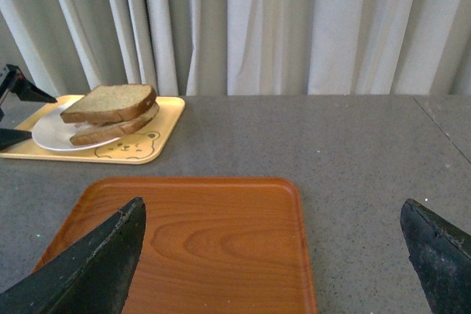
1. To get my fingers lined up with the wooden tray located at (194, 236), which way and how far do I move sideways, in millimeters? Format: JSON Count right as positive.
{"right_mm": -74}
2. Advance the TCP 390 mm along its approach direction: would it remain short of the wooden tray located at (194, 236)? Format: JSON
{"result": false}
